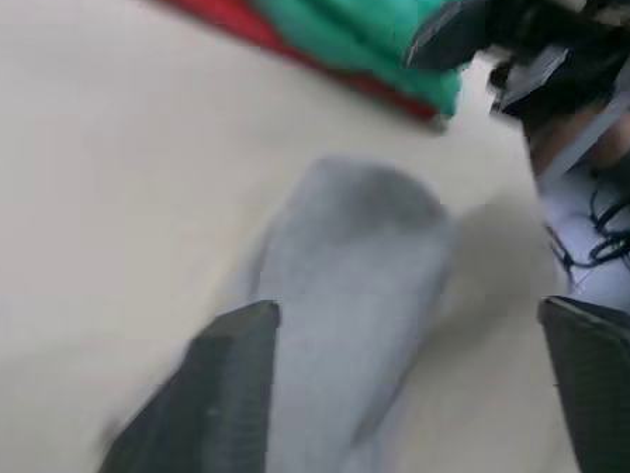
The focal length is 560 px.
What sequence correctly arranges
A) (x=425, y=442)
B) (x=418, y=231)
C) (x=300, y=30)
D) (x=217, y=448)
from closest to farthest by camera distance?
(x=217, y=448) → (x=425, y=442) → (x=418, y=231) → (x=300, y=30)

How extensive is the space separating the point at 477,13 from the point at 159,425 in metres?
0.218

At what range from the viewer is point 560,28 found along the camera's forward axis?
22.4cm

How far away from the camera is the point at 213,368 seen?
70 mm

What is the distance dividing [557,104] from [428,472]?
5.67 inches

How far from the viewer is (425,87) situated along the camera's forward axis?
1.264 feet

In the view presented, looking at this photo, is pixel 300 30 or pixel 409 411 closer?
pixel 409 411

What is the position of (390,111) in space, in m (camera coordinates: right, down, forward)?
(0.049, -0.082, 0.365)

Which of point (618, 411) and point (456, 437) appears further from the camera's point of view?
point (456, 437)

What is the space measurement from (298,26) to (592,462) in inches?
13.61

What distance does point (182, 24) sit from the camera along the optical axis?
1.075 ft

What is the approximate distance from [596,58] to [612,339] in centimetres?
18.1

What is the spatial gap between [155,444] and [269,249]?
15.6 cm

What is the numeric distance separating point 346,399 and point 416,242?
0.325 ft

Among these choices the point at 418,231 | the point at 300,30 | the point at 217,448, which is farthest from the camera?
the point at 300,30

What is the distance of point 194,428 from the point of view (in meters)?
0.061

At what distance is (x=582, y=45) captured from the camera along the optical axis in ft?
0.704

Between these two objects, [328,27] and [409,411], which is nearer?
[409,411]

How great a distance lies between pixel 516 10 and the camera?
0.751 ft

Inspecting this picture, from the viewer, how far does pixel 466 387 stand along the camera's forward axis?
0.211 metres

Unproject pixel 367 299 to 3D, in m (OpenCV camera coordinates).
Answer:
(0.020, 0.024, 0.213)

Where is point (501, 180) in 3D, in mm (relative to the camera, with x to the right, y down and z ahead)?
(125, -38, 367)

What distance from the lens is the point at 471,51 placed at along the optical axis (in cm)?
23.7
